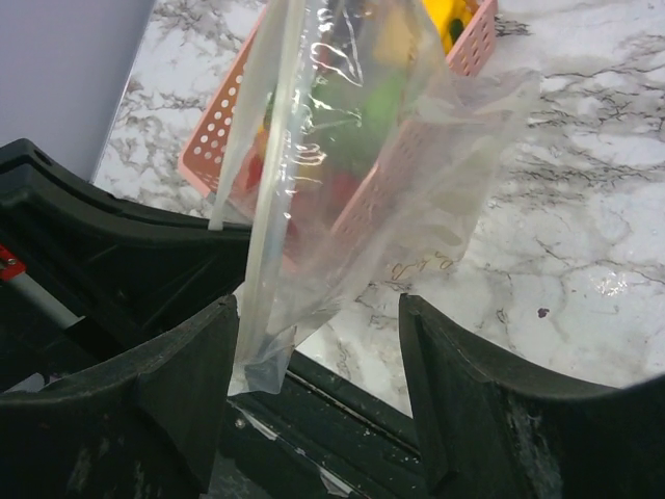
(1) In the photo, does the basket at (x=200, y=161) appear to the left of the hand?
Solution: yes
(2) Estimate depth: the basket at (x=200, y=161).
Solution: 45.5 cm
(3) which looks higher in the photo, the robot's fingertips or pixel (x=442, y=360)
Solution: the robot's fingertips
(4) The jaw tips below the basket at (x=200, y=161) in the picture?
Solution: yes
